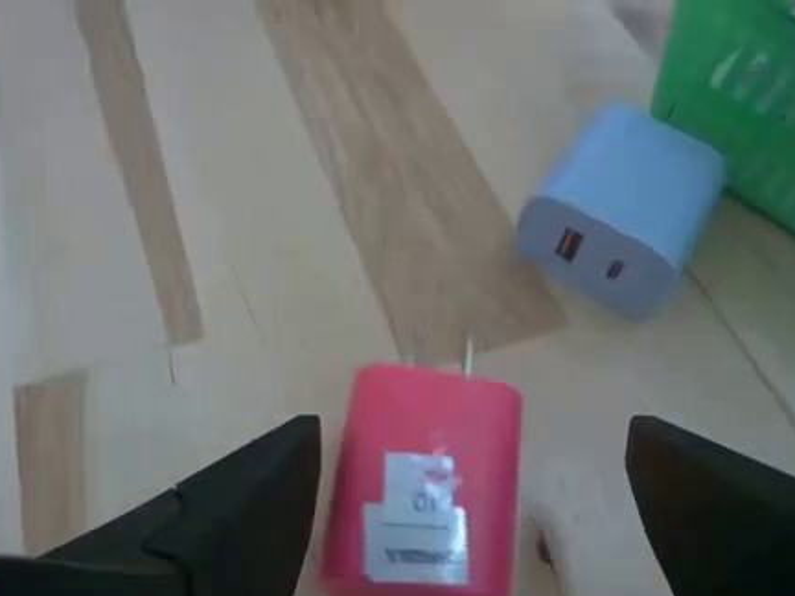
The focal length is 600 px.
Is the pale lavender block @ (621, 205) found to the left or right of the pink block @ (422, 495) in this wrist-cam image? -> right
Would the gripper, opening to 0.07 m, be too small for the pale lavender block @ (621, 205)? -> No.
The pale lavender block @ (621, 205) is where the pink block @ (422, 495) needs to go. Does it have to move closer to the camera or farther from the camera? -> farther
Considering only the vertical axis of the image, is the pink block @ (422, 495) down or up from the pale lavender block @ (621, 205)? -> down
